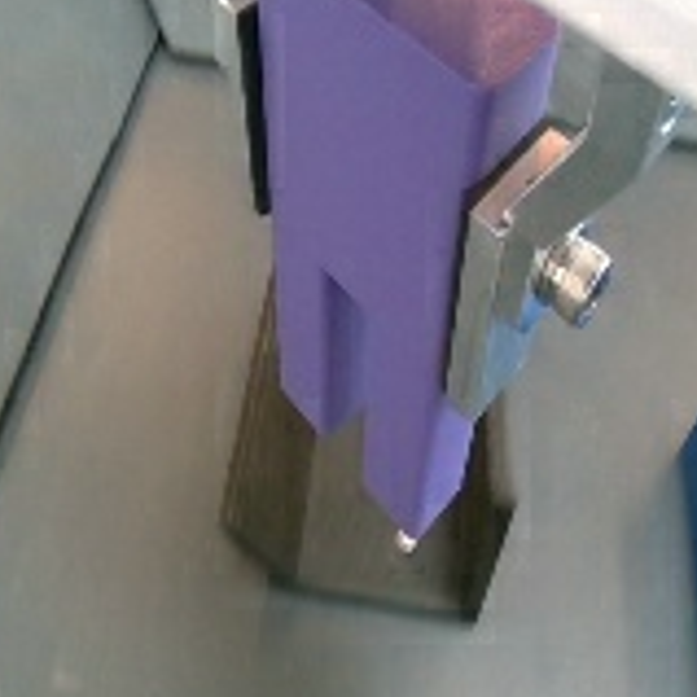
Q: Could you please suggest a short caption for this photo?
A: Purple piece held by a metal gripper
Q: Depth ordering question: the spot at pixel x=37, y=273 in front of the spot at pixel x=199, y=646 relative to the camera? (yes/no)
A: No.
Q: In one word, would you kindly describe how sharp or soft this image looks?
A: Blurry
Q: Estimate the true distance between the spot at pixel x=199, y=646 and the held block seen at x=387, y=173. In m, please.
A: 0.202 m.
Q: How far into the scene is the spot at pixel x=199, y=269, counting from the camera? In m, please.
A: 0.379 m.
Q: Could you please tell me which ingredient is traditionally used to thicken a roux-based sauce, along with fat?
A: Wheat flour
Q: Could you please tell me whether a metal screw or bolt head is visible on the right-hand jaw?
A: Yes, a shiny metal bolt head is visible there.
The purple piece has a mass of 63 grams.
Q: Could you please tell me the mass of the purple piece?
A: The purple piece has a mass of 63 grams.
